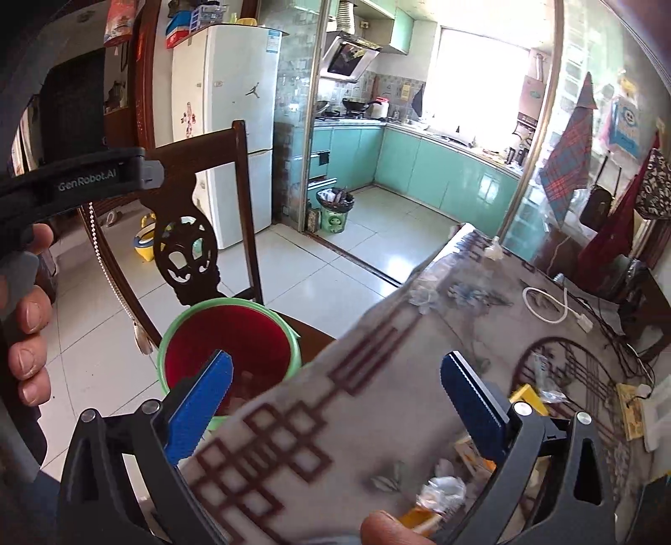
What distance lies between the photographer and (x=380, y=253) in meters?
1.807

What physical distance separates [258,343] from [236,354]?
0.074 metres

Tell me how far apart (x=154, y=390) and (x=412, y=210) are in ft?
8.353

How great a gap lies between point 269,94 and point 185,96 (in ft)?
1.697

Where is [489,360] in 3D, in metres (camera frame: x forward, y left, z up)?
(0.326, -0.230, -0.117)

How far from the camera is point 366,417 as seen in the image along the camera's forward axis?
256mm

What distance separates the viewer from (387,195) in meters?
2.652

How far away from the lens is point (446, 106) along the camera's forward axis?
87.38 inches

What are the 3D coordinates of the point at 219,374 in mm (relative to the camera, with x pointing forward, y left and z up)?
(95, 49, -38)

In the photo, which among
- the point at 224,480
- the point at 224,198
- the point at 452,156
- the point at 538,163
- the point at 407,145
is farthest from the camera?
the point at 407,145

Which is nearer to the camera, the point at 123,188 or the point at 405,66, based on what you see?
the point at 123,188

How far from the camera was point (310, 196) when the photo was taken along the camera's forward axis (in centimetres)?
185.5

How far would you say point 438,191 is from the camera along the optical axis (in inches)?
94.95

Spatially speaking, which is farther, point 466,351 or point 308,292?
point 308,292

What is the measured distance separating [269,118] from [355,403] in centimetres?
162.2

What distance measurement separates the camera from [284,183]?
5.853ft

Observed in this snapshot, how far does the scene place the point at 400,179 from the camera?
8.574 ft
